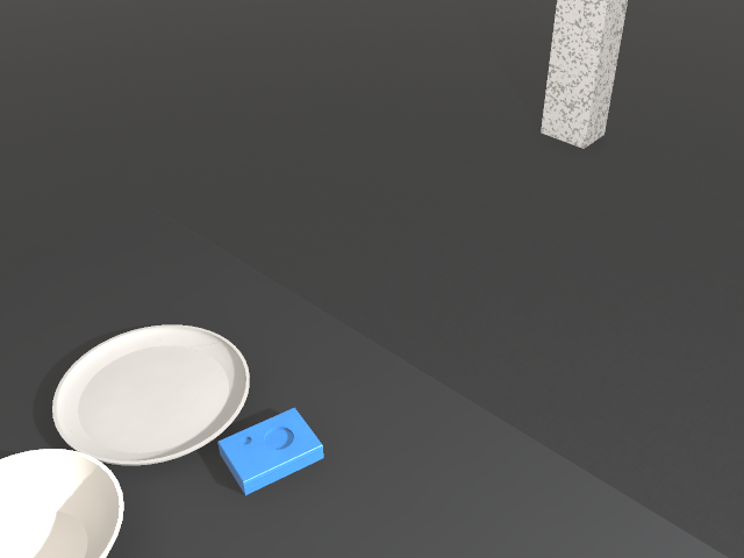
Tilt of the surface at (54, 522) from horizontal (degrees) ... 0 deg
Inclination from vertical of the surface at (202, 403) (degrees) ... 90 deg
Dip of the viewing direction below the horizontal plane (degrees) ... 38 deg
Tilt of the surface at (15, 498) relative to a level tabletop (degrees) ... 43 deg
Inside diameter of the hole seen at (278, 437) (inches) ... 0.9 inches
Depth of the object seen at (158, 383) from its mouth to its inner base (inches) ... 0.4 inches
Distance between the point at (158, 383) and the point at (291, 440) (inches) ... 5.5 inches
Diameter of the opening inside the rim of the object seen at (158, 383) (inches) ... 6.1 inches
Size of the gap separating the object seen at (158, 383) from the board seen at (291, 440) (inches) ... 0.3 inches
